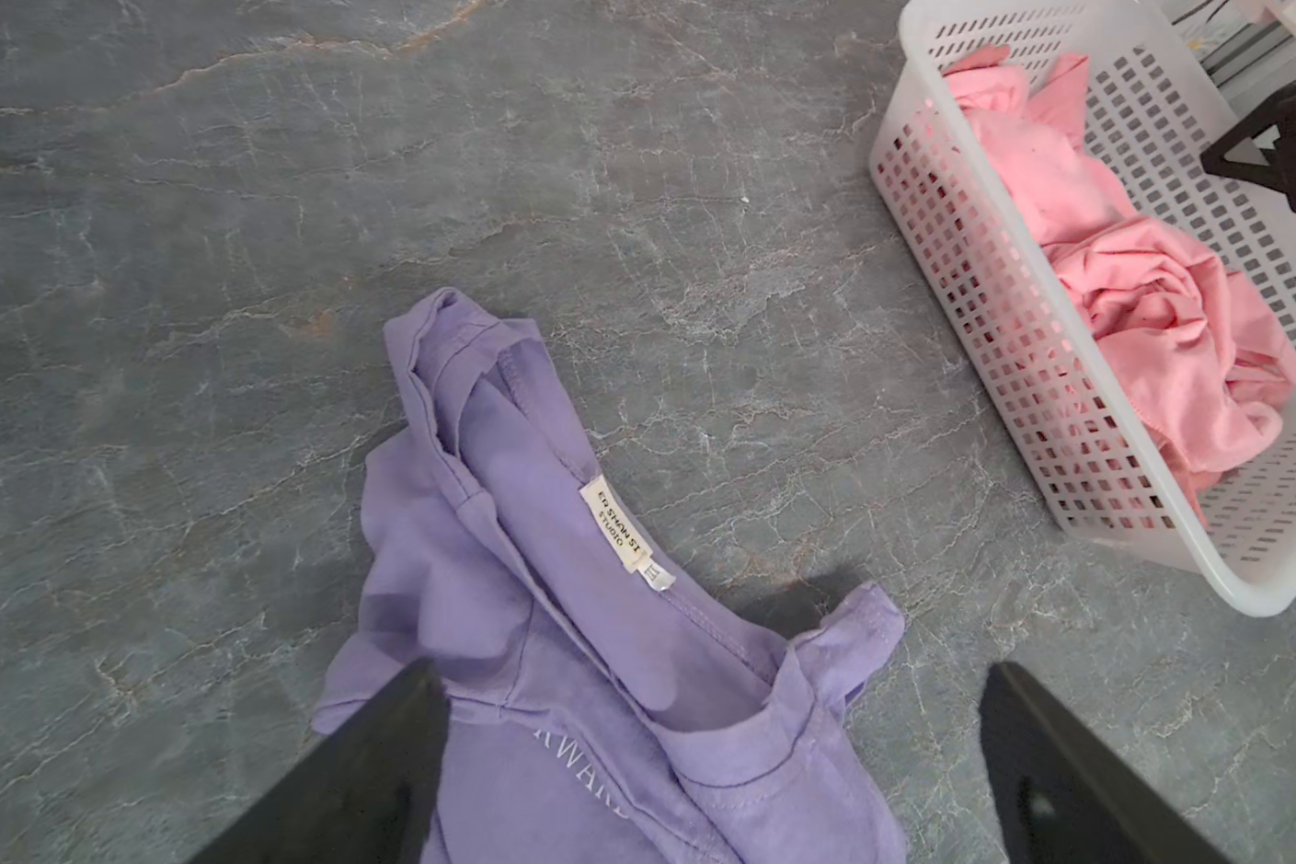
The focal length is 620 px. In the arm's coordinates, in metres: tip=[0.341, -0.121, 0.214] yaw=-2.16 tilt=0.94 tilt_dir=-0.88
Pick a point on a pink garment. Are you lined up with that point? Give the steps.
Pink garment: pixel (1191, 339)
Where the gripper would land if it went straight down: (540, 659)
Error right in the picture ~ 0.369 m
Error up in the picture ~ 0.166 m
Picture right, in the arm's axes = (cos(yaw), sin(yaw)) = (cos(-2.16), sin(-2.16)) = (-0.556, -0.831)
Picture up, in the arm's axes = (-sin(yaw), cos(yaw)) = (0.831, -0.556)
Move = error right * picture right + error up * picture up = 0.369 * (-0.556, -0.831) + 0.166 * (0.831, -0.556) = (-0.067, -0.399) m
Target = tip + move = (0.341, -0.121) + (-0.067, -0.399) = (0.274, -0.520) m
Distance to move = sqrt((-0.067)**2 + (-0.399)**2) = 0.405 m
Lined up (within 0.02 m)? 0.405 >= 0.02, so no
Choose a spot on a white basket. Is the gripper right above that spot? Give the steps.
White basket: pixel (1283, 511)
Where the gripper would land if it went straight down: (540, 659)
Error right in the picture ~ 0.413 m
Error up in the picture ~ 0.071 m
Picture right, in the arm's axes = (cos(yaw), sin(yaw)) = (cos(-2.16), sin(-2.16)) = (-0.556, -0.831)
Picture up, in the arm's axes = (-sin(yaw), cos(yaw)) = (0.831, -0.556)
Move = error right * picture right + error up * picture up = 0.413 * (-0.556, -0.831) + 0.071 * (0.831, -0.556) = (-0.171, -0.383) m
Target = tip + move = (0.341, -0.121) + (-0.171, -0.383) = (0.170, -0.504) m
Distance to move = sqrt((-0.171)**2 + (-0.383)**2) = 0.419 m
Lined up (within 0.02 m)? 0.419 >= 0.02, so no
